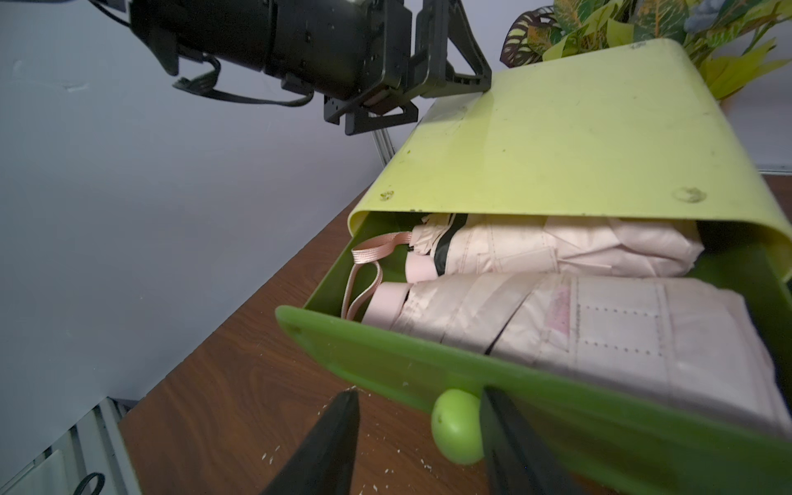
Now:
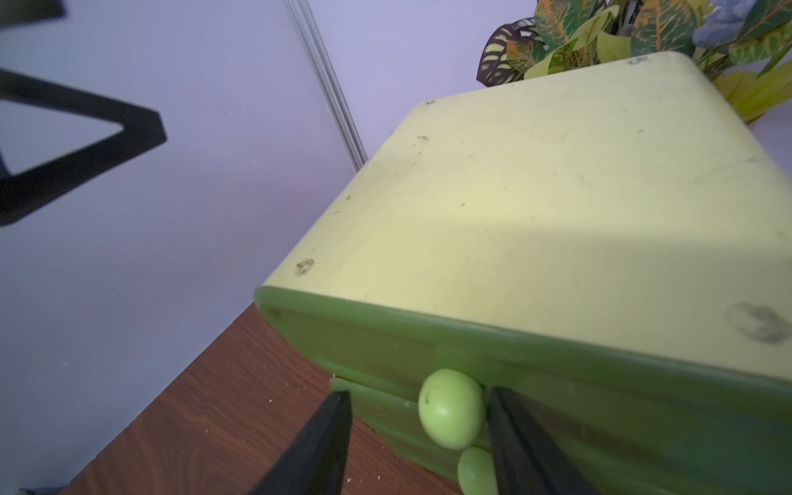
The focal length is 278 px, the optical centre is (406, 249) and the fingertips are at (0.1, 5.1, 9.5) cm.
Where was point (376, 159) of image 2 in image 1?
[426, 125]
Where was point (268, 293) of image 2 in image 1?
[361, 214]
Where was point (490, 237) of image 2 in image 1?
[527, 168]
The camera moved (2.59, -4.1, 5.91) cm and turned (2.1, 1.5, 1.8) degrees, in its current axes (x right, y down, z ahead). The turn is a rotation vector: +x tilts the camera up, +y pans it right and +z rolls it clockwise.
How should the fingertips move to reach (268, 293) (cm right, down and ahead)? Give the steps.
Match in image 1: (361, 214)
Lens distortion: small
With the camera's turn undone = (361, 214) rotated by (-2.1, -1.5, -1.8) degrees = (353, 226)
Disparity in x = 353 − 268 = 85 px
Pixels from centre = 353 − 406 = -53 px
Depth = (focal length × move right − pixels from centre × move ahead) ÷ disparity = (278 × 2.59 − (-53) × 5.91) ÷ 85 = (720.02 − (-313.23)) ÷ 85 = 1033.25 ÷ 85 = 12.2 cm
Right of the camera = (x − centre x) × depth ÷ focal length = (268 − 406) × 12.2 ÷ 278 = -6.1 cm
Down from the camera = (y − centre y) × depth ÷ focal length = (293 − 249) × 12.2 ÷ 278 = 1.9 cm
Offset = (right, down, depth) − fingertips = (-6.1, 1.9, 12.2) − (0.1, 5.1, 9.5) = (-6.2, -3.2, 2.7) cm
Is that point where the fingertips would close? no
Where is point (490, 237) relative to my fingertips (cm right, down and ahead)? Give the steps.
Match in image 1: (527, 168)
Lens distortion: small, but non-square pixels can throw off triangulation
Depth ≈ 10.5 cm
Right of the camera = (x − centre x) × depth ÷ focal length = (490 − 406) × 10.5 ÷ 278 = 3.2 cm
Down from the camera = (y − centre y) × depth ÷ focal length = (237 − 249) × 10.5 ÷ 278 = -0.5 cm
Offset = (right, down, depth) − fingertips = (3.2, -0.5, 10.5) − (0.1, 5.1, 9.5) = (3.1, -5.6, 1.0) cm
Is that point where the fingertips would close? no
